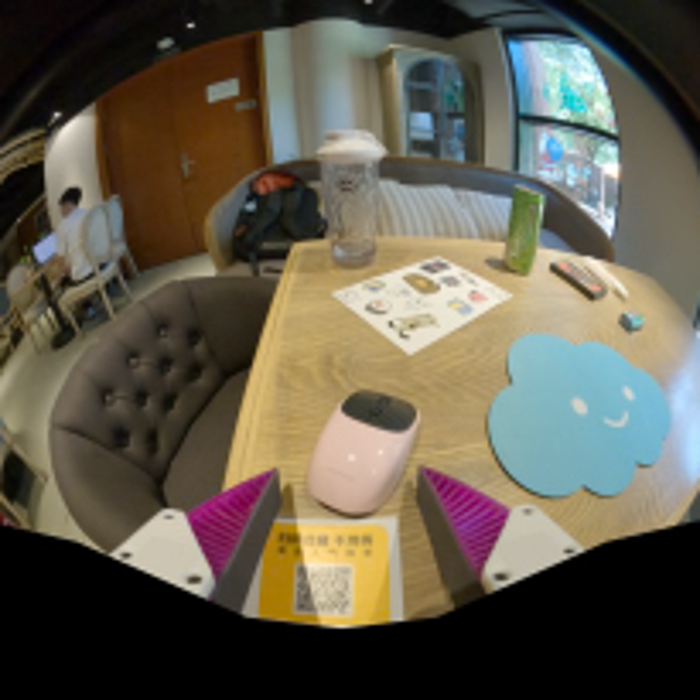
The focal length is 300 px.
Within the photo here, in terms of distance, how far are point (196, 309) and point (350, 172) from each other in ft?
1.454

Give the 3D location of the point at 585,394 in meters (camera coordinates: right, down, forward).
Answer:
(0.249, 0.044, 0.237)

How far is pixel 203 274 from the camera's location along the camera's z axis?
2382 mm

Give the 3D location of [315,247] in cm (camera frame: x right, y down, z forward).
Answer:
(-6.4, -19.5, 54.2)

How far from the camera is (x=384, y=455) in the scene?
0.186 metres

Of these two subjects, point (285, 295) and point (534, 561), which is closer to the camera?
point (534, 561)

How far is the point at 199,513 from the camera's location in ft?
0.319

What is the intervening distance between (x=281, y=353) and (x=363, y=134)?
0.319 metres

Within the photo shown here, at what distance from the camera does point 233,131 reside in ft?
6.874

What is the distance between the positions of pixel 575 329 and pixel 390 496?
0.341 metres

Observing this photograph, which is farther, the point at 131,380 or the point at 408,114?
the point at 408,114

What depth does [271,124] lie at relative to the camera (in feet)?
6.714

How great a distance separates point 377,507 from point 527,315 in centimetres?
31.5

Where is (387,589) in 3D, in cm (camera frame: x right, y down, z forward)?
(2.4, 14.6, 13.7)

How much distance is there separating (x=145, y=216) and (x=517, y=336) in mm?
3446

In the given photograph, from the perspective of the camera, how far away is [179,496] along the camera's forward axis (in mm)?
433

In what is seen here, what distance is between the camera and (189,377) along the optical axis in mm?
582

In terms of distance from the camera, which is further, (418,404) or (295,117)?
(295,117)

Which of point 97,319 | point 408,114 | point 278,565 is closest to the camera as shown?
point 278,565

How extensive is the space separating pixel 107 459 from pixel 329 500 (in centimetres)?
40.9

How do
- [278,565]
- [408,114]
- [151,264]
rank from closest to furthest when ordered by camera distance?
[278,565] < [408,114] < [151,264]

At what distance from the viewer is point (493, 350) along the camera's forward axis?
29.9 cm

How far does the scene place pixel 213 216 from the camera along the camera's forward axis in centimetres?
100.3
